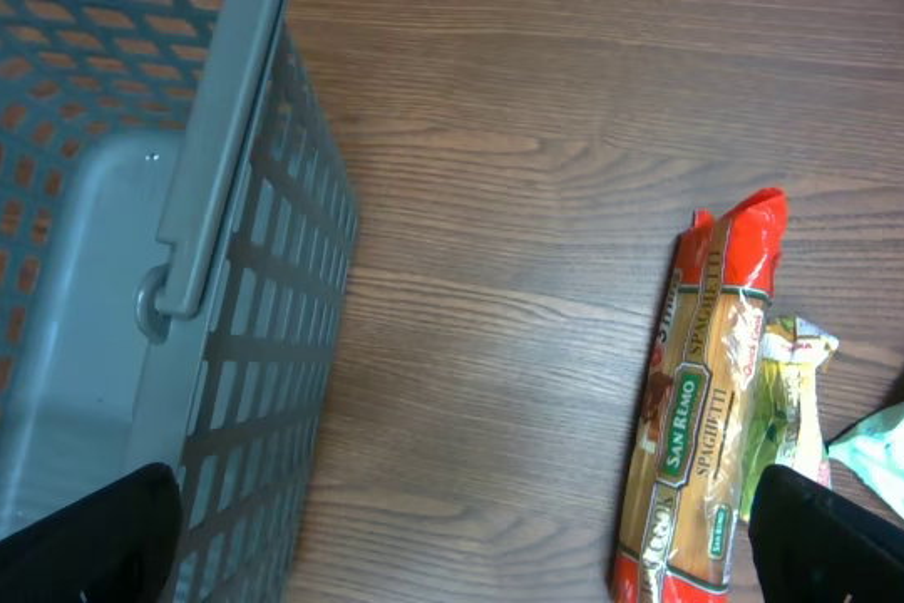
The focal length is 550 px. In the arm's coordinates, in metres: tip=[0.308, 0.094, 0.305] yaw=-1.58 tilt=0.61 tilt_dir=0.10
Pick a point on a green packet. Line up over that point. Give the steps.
Green packet: at (797, 349)
Spot straight below the gripper: (486, 411)
Offset right in the image ≈ 0.199 m
Offset up in the image ≈ 0.044 m
Image right, in the arm's axes = (cos(yaw), sin(yaw)) = (cos(-1.58), sin(-1.58)) = (-0.009, -1.000)
Image up, in the arm's axes = (-sin(yaw), cos(yaw)) = (1.000, -0.009)
Move = offset right × image right + offset up × image up = 0.199 × (-0.009, -1.000) + 0.044 × (1.000, -0.009) = (0.042, -0.199) m
Target = tip + move = (0.308, 0.094) + (0.042, -0.199) = (0.350, -0.105) m
Length of the move = √(0.042² + (-0.199)²) = 0.203 m
Lined up to begin with (within 0.02 m)? 0.203 ≥ 0.02, so no
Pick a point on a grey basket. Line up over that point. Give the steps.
Grey basket: at (139, 215)
Spot straight below the gripper: (486, 411)
Offset right in the image ≈ -0.285 m
Offset up in the image ≈ 0.153 m
Image right, in the arm's axes = (cos(yaw), sin(yaw)) = (cos(-1.58), sin(-1.58)) = (-0.009, -1.000)
Image up, in the arm's axes = (-sin(yaw), cos(yaw)) = (1.000, -0.009)
Move = offset right × image right + offset up × image up = -0.285 × (-0.009, -1.000) + 0.153 × (1.000, -0.009) = (0.156, 0.284) m
Target = tip + move = (0.308, 0.094) + (0.156, 0.284) = (0.464, 0.378) m
Length of the move = √(0.156² + 0.284²) = 0.324 m
Lined up to begin with (within 0.02 m)? 0.324 ≥ 0.02, so no
